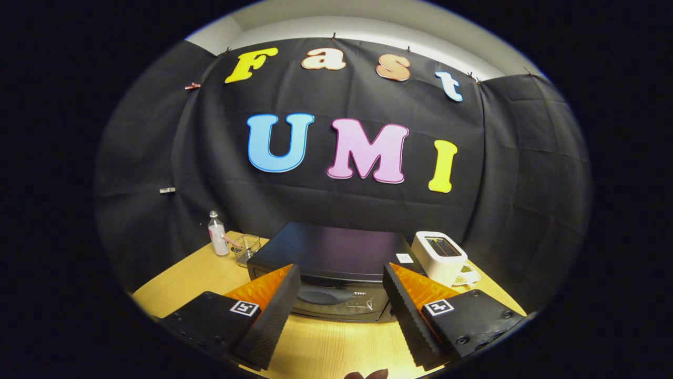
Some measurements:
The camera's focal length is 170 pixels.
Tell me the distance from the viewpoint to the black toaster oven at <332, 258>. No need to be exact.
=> About 29 cm
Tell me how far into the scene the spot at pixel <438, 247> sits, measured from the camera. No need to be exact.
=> About 42 cm
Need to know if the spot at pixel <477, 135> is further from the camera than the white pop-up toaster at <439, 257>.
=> Yep
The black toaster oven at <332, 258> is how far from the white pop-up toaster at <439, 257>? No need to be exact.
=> About 28 cm
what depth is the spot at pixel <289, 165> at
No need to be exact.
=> About 73 cm
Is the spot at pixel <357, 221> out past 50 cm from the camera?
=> Yep
